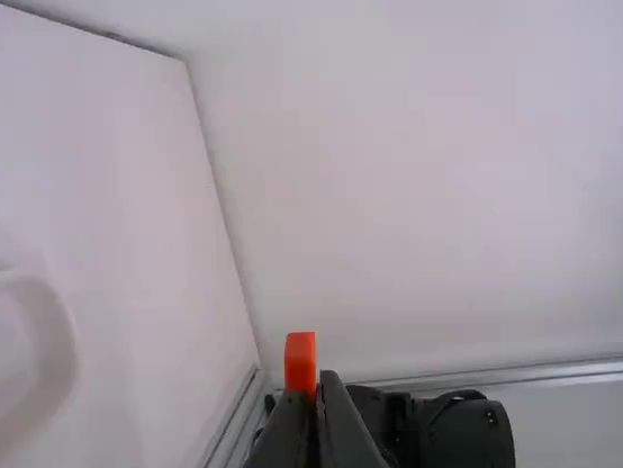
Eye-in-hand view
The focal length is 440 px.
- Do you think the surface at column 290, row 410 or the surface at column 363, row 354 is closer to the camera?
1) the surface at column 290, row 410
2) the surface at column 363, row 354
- 1
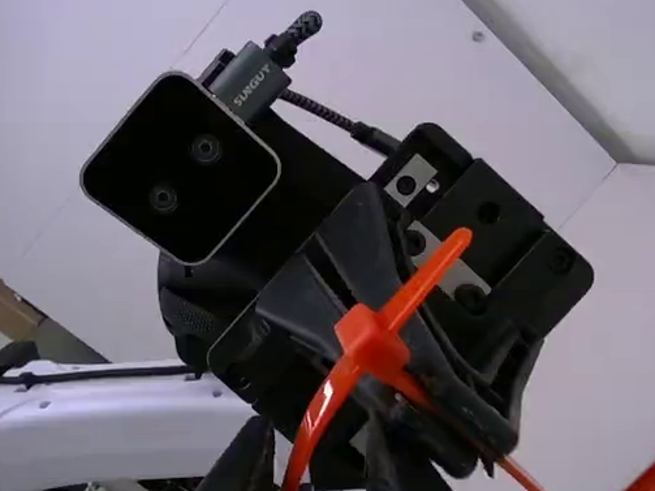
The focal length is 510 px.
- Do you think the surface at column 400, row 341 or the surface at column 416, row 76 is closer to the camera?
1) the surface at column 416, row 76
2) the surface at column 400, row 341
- 2
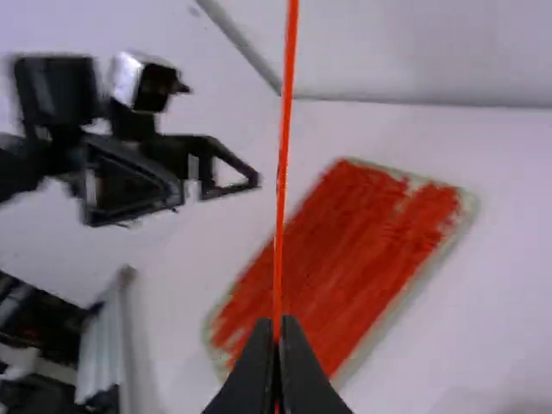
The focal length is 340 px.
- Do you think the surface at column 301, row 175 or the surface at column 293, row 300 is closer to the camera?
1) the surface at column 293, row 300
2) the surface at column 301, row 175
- 1
